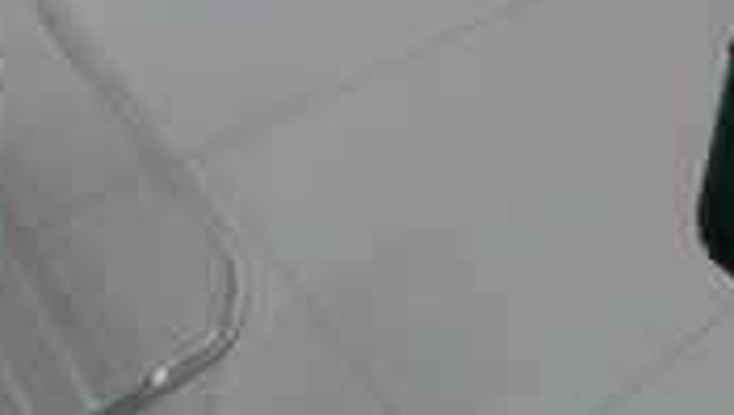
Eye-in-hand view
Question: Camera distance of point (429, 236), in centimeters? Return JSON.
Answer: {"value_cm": 19.4}

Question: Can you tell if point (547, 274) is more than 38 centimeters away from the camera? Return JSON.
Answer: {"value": false}

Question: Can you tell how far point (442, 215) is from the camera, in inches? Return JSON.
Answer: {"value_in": 7.8}

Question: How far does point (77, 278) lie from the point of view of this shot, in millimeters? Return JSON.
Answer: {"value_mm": 172}

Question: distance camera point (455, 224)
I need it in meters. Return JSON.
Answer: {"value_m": 0.197}

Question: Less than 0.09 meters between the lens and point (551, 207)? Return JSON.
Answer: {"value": false}

